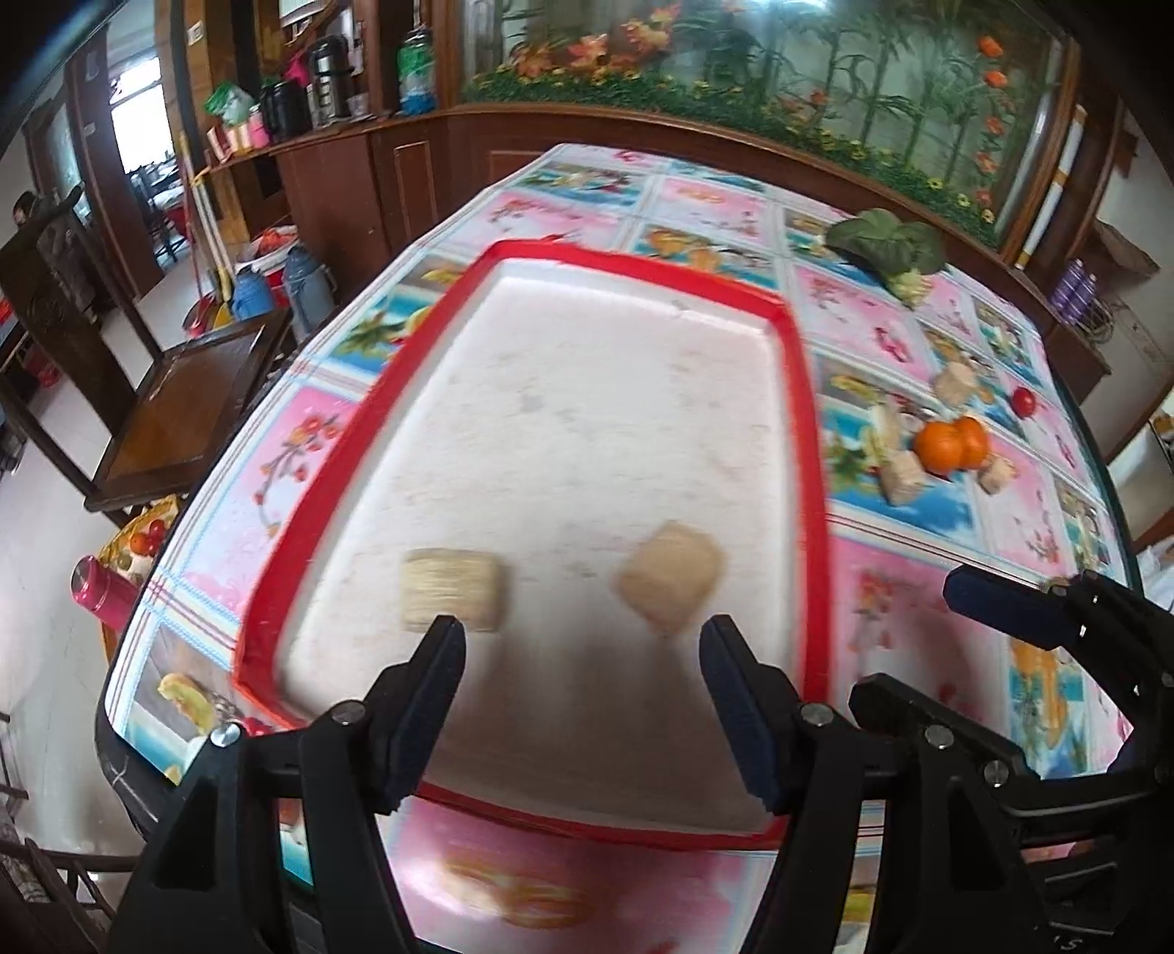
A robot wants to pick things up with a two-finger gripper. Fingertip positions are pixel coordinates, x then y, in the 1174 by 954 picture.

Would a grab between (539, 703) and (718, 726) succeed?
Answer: No

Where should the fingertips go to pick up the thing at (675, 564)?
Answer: [[586, 570], [745, 594]]

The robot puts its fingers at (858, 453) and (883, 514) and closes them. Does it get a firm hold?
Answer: No

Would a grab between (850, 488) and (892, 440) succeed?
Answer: No

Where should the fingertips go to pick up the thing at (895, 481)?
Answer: [[884, 451], [905, 519]]

